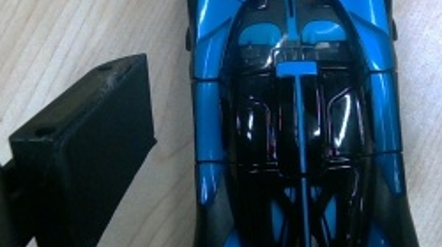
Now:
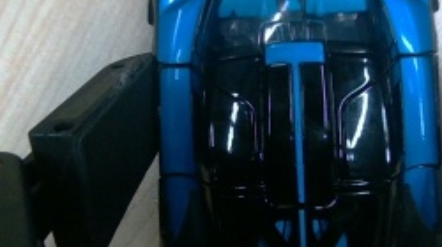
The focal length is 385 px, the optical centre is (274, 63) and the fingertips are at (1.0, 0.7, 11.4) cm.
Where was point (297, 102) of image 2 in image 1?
[299, 102]
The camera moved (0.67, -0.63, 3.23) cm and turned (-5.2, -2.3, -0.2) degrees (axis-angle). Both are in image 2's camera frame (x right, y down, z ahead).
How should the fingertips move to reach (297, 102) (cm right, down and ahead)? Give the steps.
Match in image 1: (299, 102)
Lens distortion: small
Without the rotation = (299, 102) rotated by (5.2, 2.3, 0.2) degrees = (314, 67)
Parallax in y = 67 − 102 = -35 px
Pixels from centre = 67 − 63 = 4 px
Depth = (focal length × move down − pixels from centre × move ahead) ÷ parallax = (385 × (-0.63) − 4 × 3.23) ÷ (-35) = (-242.55 − 12.92) ÷ (-35) = -255.47 ÷ (-35) = 7.3 cm
Right of the camera = (x − centre x) × depth ÷ focal length = (297 − 274) × 7.3 ÷ 385 = 0.4 cm
Down from the camera = (y − centre y) × depth ÷ focal length = (102 − 63) × 7.3 ÷ 385 = 0.7 cm
From the fingertips = (right, down, depth) − fingertips = (0.4, 0.7, 7.3) − (1.0, 0.7, 11.4) = (-0.6, 0.0, -4.1) cm
Would the fingertips close on that exact spot? maybe
